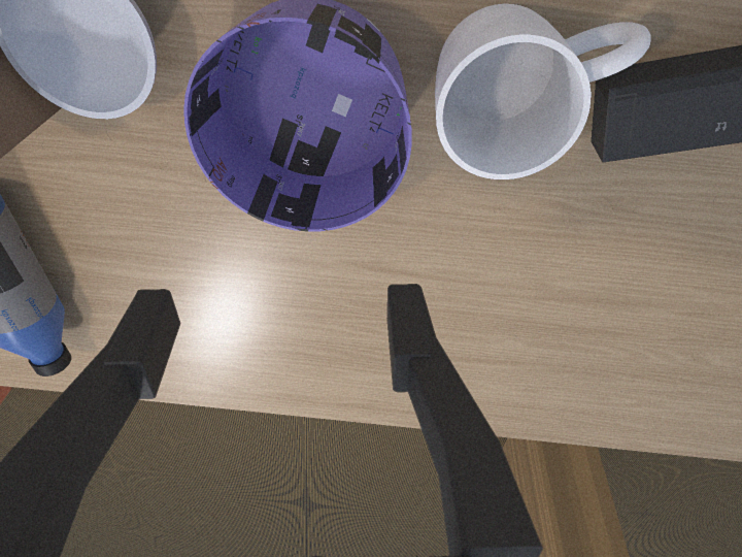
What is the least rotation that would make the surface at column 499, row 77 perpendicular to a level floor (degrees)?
roughly 90 deg

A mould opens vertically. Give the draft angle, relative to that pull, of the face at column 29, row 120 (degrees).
roughly 0 deg

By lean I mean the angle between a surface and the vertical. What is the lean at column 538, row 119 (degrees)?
roughly 4 deg

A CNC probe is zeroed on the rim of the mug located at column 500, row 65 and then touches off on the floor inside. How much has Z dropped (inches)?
roughly 2 inches

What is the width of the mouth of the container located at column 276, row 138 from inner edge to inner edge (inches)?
roughly 5 inches

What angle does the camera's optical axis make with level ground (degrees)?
roughly 48 deg

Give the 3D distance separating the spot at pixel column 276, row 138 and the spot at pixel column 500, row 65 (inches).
roughly 6 inches

